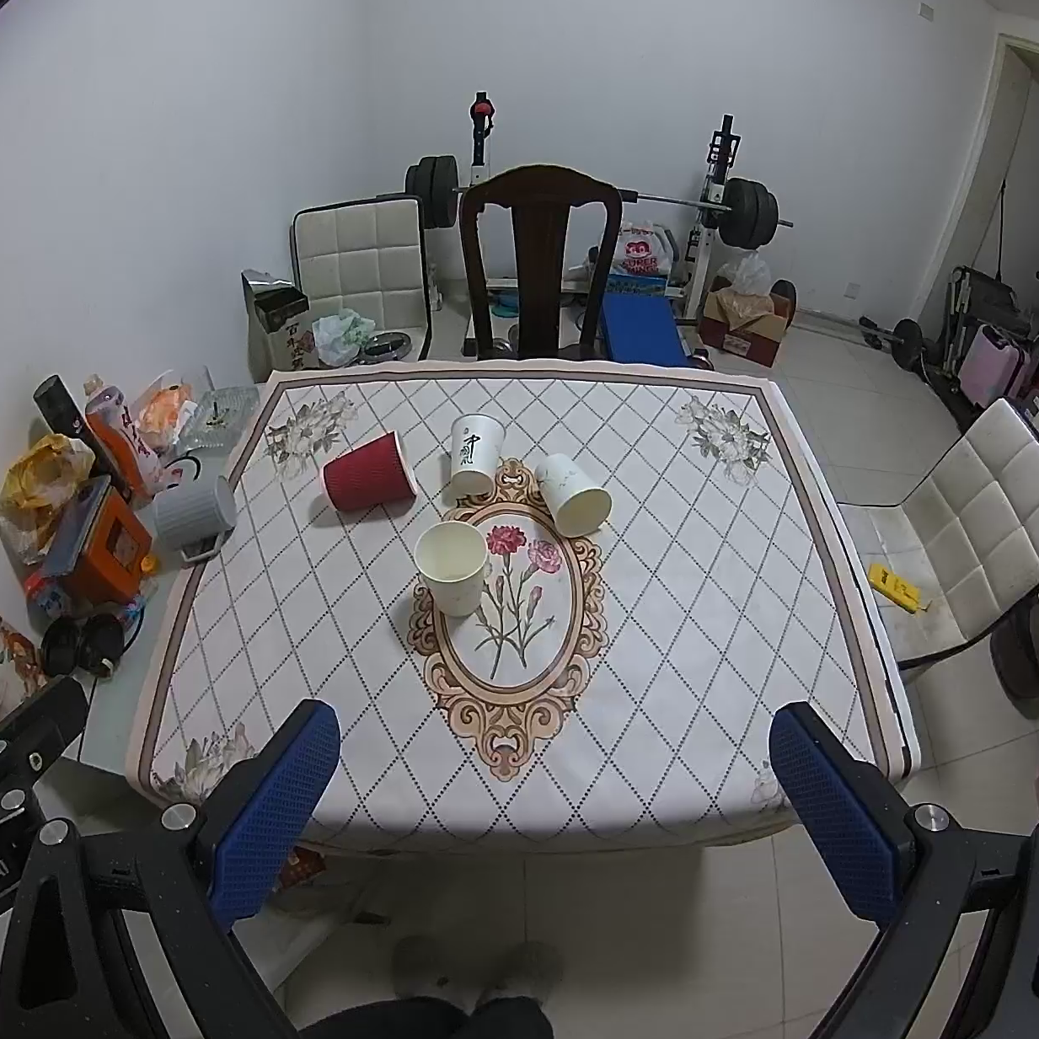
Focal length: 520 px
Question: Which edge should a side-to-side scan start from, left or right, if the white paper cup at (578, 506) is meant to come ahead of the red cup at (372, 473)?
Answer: Right

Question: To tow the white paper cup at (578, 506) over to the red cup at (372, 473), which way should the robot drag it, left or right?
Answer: Left

